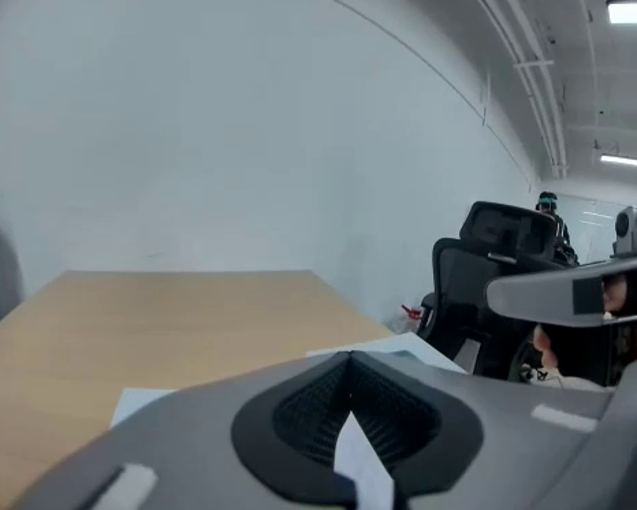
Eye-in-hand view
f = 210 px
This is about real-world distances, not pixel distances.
1. How much distance lies between the spot at pixel x=267, y=179 and the spot at pixel x=429, y=353, point to point? Use a full sentence.
From the spot at pixel x=267, y=179 to the spot at pixel x=429, y=353 it is 76.4 cm.
2. closer to camera: the spot at pixel x=436, y=337 or the spot at pixel x=447, y=110? Use a full sentence.
Checking the spot at pixel x=436, y=337 against the spot at pixel x=447, y=110, the one with less depth is the spot at pixel x=436, y=337.
3. Which of the spot at pixel x=267, y=179 and the spot at pixel x=353, y=259 is the camera farther from? Use a full sentence.
Seen from the camera, of the spot at pixel x=267, y=179 and the spot at pixel x=353, y=259 the further one is the spot at pixel x=353, y=259.
4. Tell me the depth offset from the spot at pixel x=529, y=259 to the spot at pixel x=205, y=142. Use a full sentence.
Seen from the camera, the spot at pixel x=205, y=142 lies further off than the spot at pixel x=529, y=259 by about 20.1 cm.
5. depth from camera for the spot at pixel x=429, y=353
Use a full sentence.
The z-distance from the camera to the spot at pixel x=429, y=353 is 32.8 cm.
6. Taking depth into account, what's the distance between the spot at pixel x=205, y=142 and the spot at pixel x=353, y=259? Reply in plain English.
Straight-line distance, the spot at pixel x=205, y=142 to the spot at pixel x=353, y=259: 81.1 cm.
7. Work out how far the spot at pixel x=447, y=110 is from the spot at pixel x=529, y=259. Use a full sentence.
The distance of the spot at pixel x=447, y=110 from the spot at pixel x=529, y=259 is about 122.7 cm.
